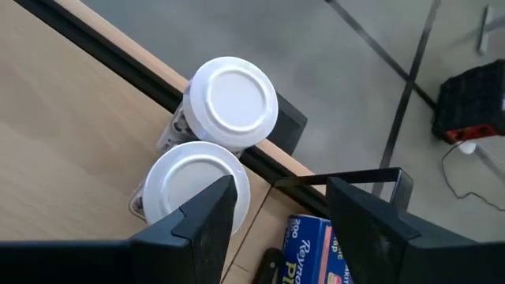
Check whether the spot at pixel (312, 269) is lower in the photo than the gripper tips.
yes
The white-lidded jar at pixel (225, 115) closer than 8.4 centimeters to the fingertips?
yes
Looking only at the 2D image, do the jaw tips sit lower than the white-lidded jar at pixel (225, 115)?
yes
